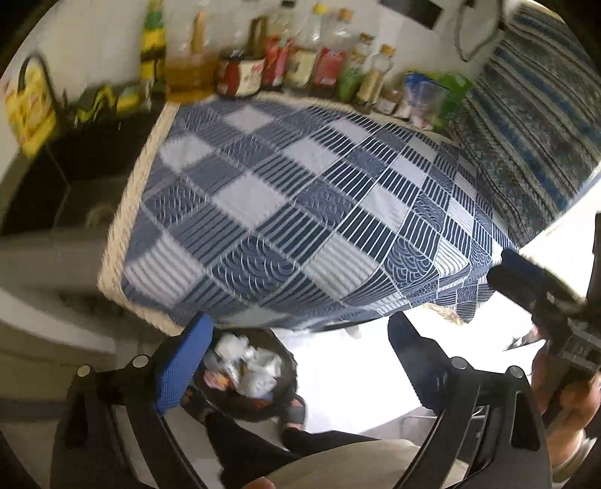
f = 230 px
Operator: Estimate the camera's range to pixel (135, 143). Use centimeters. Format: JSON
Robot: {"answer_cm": 40.3}
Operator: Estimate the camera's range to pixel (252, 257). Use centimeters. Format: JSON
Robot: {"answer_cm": 25.7}
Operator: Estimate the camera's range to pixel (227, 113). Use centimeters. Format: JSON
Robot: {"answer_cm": 38.1}
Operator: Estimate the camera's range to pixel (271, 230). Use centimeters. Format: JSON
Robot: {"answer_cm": 28.1}
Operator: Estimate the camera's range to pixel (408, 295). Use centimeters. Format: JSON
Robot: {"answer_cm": 39.1}
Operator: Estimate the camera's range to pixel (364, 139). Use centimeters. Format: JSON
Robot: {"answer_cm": 43.6}
